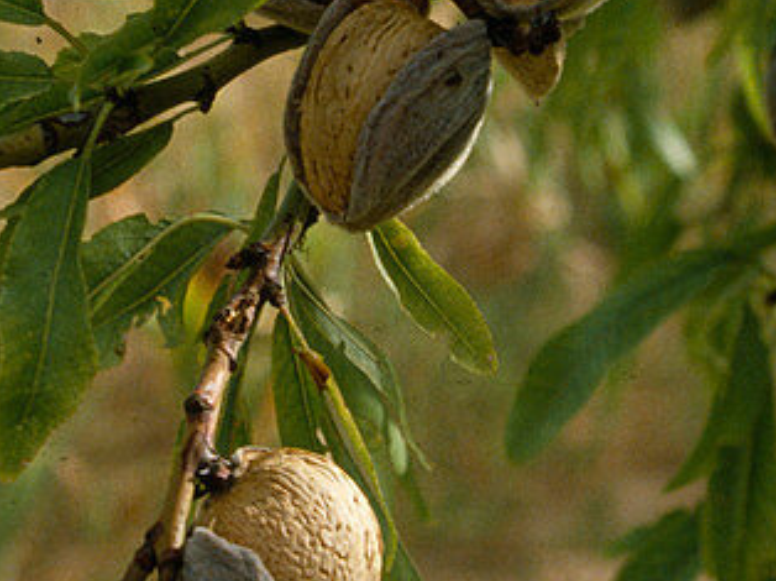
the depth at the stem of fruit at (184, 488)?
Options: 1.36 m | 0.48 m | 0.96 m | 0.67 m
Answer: 0.48 m
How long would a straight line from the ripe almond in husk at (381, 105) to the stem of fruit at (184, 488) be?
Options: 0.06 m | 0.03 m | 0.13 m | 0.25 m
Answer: 0.06 m
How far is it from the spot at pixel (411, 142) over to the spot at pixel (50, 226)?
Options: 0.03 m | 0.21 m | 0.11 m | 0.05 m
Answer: 0.05 m
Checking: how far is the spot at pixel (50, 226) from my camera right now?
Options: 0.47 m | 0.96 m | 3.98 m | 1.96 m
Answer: 0.47 m
